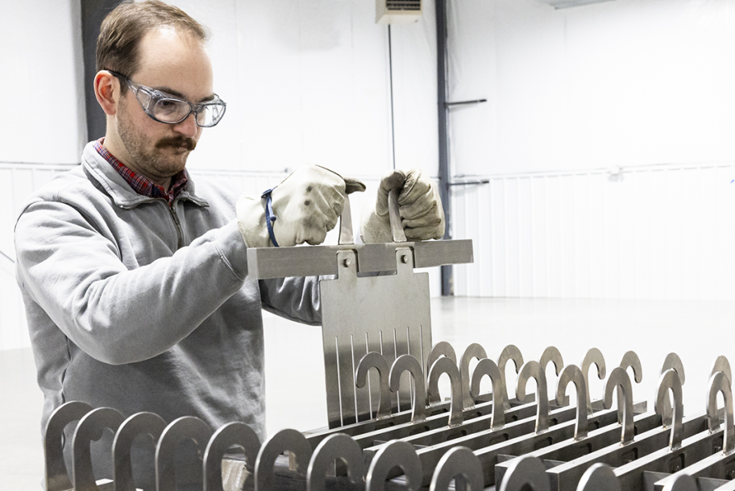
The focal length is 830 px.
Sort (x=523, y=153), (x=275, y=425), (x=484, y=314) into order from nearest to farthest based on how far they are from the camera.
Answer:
1. (x=275, y=425)
2. (x=484, y=314)
3. (x=523, y=153)

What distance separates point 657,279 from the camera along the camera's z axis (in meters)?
8.25

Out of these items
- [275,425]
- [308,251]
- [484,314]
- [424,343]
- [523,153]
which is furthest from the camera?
[523,153]

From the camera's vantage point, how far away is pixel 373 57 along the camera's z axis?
8594 mm

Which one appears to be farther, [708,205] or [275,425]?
[708,205]

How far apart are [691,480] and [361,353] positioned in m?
0.55

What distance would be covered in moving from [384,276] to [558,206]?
7951mm

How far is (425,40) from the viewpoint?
30.3ft

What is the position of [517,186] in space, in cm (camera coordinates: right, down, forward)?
(164, -64, 906)

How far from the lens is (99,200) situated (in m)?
1.24

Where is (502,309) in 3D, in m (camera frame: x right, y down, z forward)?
(1.28, 0.60, 7.84)

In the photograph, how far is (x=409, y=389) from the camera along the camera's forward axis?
3.75 feet

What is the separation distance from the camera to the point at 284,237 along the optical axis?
96 cm

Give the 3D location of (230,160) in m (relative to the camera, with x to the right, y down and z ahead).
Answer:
(-1.20, -0.74, 7.20)

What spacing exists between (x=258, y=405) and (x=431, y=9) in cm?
852

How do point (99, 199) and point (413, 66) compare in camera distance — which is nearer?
point (99, 199)

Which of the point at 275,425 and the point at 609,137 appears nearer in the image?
the point at 275,425

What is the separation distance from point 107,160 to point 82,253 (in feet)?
0.84

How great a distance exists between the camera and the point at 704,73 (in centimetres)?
783

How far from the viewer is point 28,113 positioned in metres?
5.89

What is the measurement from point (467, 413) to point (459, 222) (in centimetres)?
850

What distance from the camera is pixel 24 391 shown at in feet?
14.5

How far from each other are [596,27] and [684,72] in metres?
1.02
